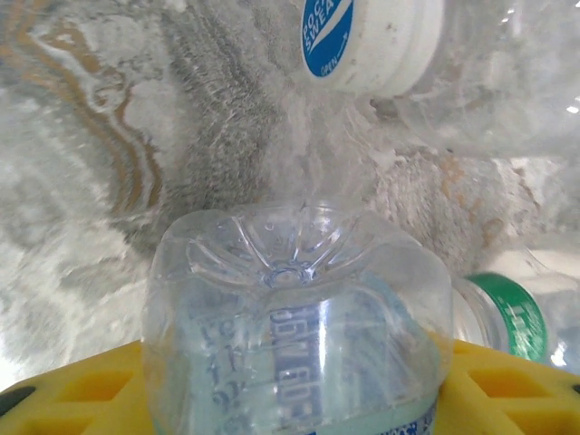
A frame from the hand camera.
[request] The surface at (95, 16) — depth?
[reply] Approximately 8.9 cm.
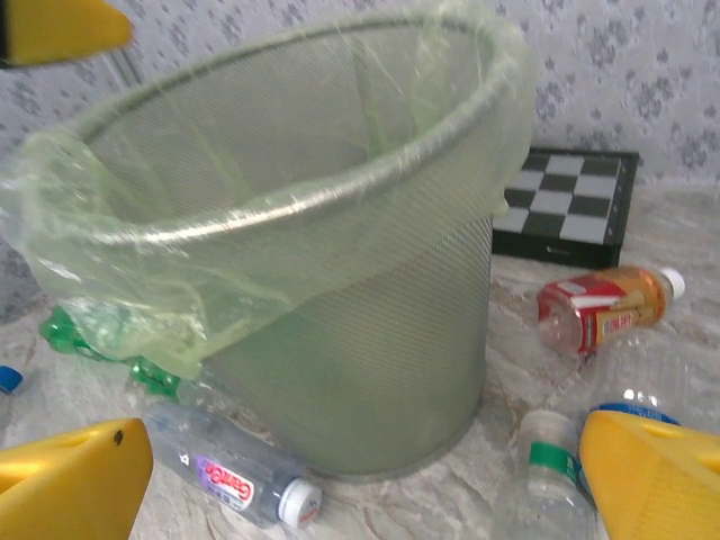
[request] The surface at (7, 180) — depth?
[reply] Approximately 23.5 cm.
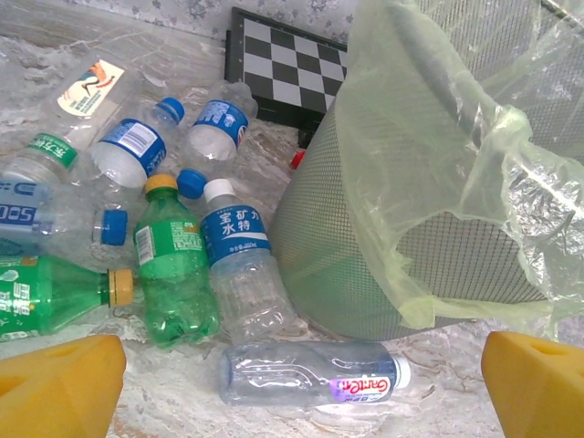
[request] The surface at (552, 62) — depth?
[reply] Approximately 31.0 cm.
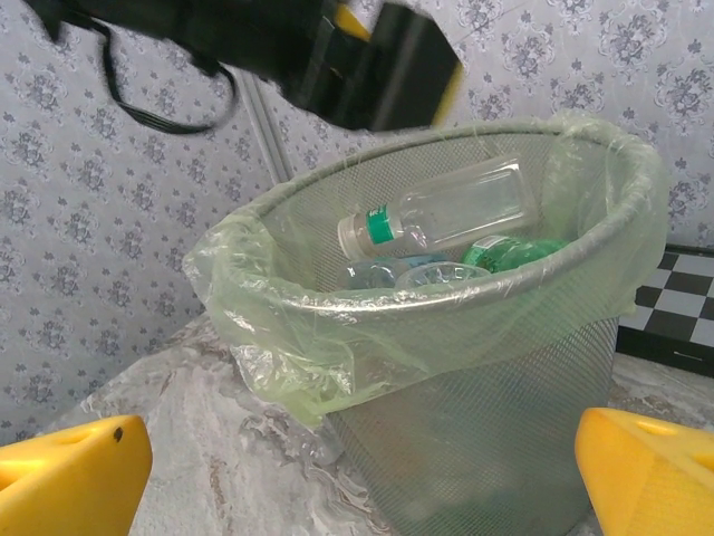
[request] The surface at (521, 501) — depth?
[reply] Approximately 28.5 cm.
